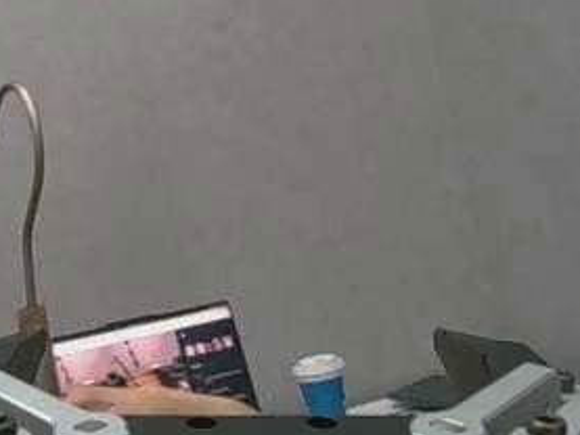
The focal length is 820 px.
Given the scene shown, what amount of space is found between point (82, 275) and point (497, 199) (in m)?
0.82

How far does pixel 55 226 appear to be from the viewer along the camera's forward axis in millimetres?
1459

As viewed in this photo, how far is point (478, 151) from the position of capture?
1692 mm

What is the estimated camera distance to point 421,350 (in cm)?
167.5

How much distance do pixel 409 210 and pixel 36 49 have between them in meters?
0.80

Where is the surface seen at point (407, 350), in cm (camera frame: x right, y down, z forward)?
(22.6, 25.8, 166.8)

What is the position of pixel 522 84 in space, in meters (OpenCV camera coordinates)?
(0.419, -0.244, 1.525)

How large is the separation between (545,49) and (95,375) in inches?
36.82

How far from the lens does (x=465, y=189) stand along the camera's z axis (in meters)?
1.74

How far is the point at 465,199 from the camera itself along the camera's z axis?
5.711 feet

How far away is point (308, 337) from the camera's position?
1602 millimetres

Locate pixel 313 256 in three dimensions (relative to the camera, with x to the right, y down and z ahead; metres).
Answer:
(0.042, 0.072, 1.621)

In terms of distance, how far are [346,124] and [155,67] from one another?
0.40 m

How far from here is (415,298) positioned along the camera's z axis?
1.68m

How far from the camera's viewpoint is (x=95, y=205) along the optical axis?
149.1 centimetres

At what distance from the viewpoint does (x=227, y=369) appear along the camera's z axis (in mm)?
1357

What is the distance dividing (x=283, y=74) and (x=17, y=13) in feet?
1.74
